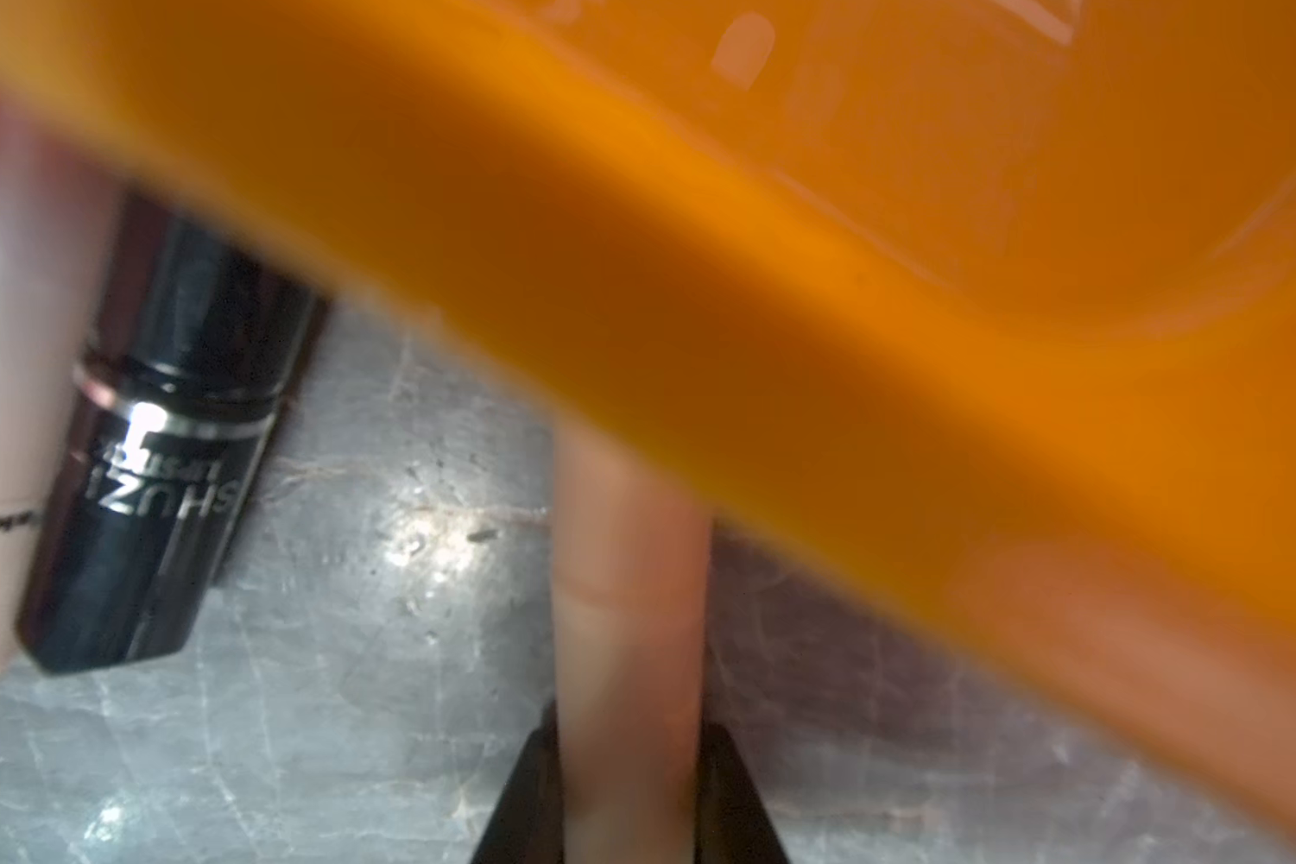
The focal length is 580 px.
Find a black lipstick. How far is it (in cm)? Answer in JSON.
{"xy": [201, 324], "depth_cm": 6.5}
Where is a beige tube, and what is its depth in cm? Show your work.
Location: (622, 780)
Edge pixels: (556, 668), (702, 672)
Size in the image = √((702 − 556)² + (672 − 668)²) = 146 px
True size ≈ 2.0 cm
Distance = focal length × true size ÷ size in the image = 580 × 2.0 ÷ 146 = 7.9 cm
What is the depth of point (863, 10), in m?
0.066
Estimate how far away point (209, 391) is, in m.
0.067
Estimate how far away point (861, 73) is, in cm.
6.8
